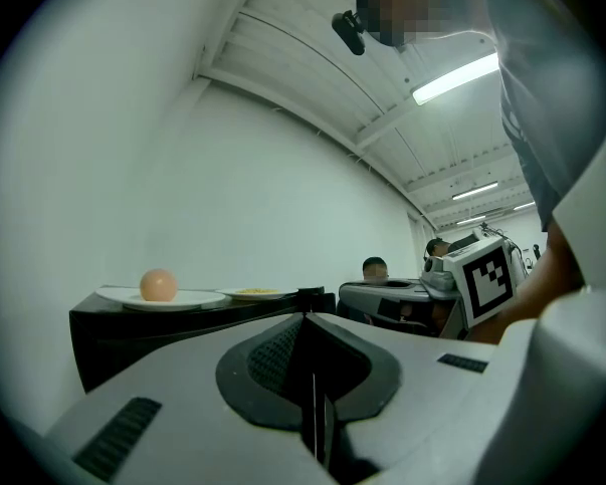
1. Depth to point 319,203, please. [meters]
About 1.26 meters.
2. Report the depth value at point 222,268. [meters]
About 0.77 meters.
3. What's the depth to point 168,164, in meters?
About 0.63 meters.
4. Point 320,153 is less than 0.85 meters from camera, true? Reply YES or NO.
NO.
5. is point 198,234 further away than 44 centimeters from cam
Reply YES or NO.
YES.
